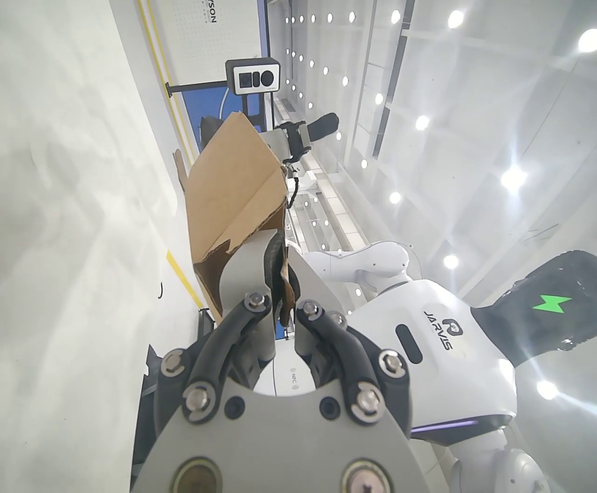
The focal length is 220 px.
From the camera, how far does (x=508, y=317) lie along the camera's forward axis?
0.433 meters

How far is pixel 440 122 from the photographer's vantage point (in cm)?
385.3

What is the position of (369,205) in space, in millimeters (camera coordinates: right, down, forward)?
(2247, -1212, 5918)

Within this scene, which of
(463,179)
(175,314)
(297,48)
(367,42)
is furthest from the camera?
(297,48)

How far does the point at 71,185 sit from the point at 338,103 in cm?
729.5

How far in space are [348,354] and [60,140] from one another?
350mm

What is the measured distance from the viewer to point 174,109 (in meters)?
2.504

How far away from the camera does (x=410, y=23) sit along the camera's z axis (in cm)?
375.9

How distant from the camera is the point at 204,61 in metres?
2.232

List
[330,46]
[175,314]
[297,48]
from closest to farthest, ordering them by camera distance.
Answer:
[175,314]
[330,46]
[297,48]

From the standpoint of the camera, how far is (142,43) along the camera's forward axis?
1.953 meters

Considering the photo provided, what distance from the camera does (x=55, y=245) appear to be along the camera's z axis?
0.693 ft

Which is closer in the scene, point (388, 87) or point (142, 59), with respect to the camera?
point (142, 59)

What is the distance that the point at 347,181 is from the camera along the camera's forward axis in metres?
6.592

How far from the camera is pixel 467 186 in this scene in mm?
3720

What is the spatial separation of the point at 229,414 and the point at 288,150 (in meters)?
0.280

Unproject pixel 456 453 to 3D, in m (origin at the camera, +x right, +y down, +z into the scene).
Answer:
(0.293, 0.346, 0.346)

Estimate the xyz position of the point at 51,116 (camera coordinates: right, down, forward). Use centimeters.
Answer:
(-25.1, -14.3, 21.5)

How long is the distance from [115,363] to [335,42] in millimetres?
7814

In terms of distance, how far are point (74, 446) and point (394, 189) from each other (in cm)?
594.7

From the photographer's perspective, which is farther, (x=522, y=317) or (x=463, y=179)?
(x=463, y=179)

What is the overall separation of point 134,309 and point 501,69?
488.6cm
